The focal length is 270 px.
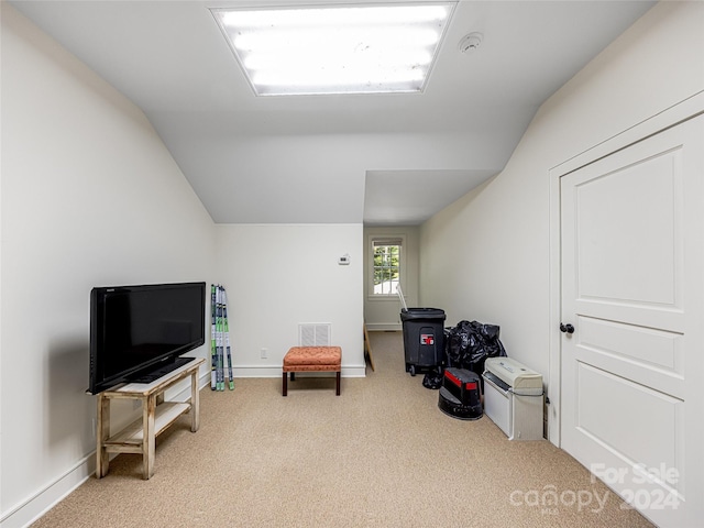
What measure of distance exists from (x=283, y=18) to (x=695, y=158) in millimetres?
2087

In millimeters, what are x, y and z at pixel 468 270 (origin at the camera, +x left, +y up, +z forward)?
(-1512, -79, 3463)

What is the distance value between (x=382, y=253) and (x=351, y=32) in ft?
15.2

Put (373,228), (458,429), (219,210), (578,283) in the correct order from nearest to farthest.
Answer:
(578,283) < (458,429) < (219,210) < (373,228)

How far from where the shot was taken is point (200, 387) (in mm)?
2926

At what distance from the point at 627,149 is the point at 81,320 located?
3.35 m

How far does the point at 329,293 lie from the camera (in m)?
3.29

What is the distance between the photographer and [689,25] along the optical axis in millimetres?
1187

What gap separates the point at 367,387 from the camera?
2982 mm

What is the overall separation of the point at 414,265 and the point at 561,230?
13.0 feet

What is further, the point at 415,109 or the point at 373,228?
the point at 373,228

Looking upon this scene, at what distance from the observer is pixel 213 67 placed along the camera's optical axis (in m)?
1.70

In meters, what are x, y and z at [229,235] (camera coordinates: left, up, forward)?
(1.52, 0.35, 3.29)

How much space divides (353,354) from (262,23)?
3.08m

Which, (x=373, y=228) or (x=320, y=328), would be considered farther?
(x=373, y=228)

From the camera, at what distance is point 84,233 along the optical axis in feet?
5.42

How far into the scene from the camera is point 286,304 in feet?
10.8

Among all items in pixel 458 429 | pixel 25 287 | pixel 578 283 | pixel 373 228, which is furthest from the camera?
pixel 373 228

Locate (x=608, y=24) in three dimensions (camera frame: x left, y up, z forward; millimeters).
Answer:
(-1355, 1262, 1402)

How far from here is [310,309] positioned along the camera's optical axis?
129 inches

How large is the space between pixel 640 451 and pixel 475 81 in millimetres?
2393

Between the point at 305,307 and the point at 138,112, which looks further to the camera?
the point at 305,307

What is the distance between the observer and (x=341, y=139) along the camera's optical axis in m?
2.44
